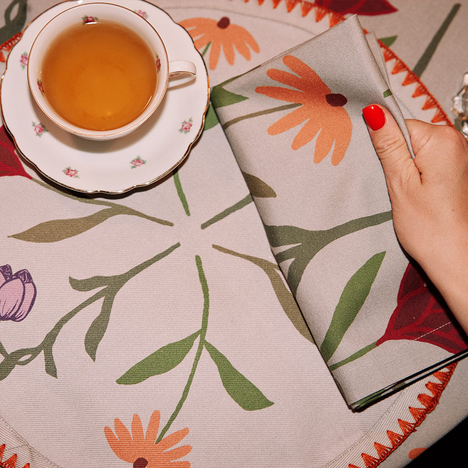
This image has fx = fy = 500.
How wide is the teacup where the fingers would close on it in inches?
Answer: 3.6in or so.
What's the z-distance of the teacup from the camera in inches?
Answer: It's 13.6in away.
